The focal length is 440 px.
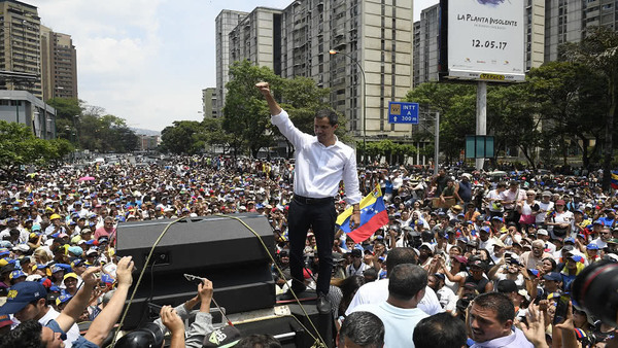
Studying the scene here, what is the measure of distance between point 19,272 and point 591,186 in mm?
22632

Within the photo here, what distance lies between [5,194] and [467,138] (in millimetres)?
23043

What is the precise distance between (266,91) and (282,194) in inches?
572

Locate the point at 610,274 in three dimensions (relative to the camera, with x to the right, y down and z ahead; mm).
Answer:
(1264, 421, 1844)

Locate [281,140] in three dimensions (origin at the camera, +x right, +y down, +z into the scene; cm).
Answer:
(-402, -492, 6462)

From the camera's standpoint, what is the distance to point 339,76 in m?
71.4

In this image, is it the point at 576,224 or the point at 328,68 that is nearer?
the point at 576,224

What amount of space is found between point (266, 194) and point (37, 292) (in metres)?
16.6

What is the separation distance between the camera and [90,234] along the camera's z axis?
35.1 ft

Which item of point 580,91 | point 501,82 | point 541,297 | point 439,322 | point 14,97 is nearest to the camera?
point 439,322

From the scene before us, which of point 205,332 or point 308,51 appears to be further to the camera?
point 308,51

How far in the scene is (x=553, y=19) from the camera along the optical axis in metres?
76.6

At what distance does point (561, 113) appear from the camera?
3706 centimetres

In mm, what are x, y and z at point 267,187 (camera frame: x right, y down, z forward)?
(-2132, 711, 22453)

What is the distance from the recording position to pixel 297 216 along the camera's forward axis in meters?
3.96

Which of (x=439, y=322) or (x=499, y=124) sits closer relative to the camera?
(x=439, y=322)

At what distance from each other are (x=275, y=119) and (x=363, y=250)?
5860 millimetres

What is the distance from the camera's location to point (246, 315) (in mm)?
3281

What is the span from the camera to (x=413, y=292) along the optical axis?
3.05 meters

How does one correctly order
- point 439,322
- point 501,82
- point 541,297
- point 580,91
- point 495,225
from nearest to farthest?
point 439,322 → point 541,297 → point 495,225 → point 501,82 → point 580,91

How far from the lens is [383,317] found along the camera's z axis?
304 centimetres

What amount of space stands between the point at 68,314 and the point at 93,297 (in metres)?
3.31

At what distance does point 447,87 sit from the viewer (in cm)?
5097
